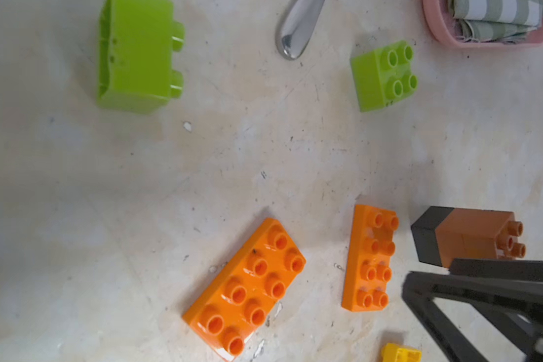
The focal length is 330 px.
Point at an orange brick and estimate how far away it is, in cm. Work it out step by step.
Position in the image: (224, 316)
Edge pixels: (205, 342), (292, 241)
Span in the image = sqrt((292 - 205)^2 + (342 - 241)^2) = 133 px
Physical span ≈ 6.1 cm
Distance from the camera = focal length * physical span / span in the image = 330 * 6.1 / 133 = 15.1 cm
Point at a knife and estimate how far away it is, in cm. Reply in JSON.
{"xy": [297, 24], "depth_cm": 17.6}
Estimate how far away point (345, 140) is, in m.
0.206
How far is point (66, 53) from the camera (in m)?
0.121
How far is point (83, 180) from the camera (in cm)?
12.7
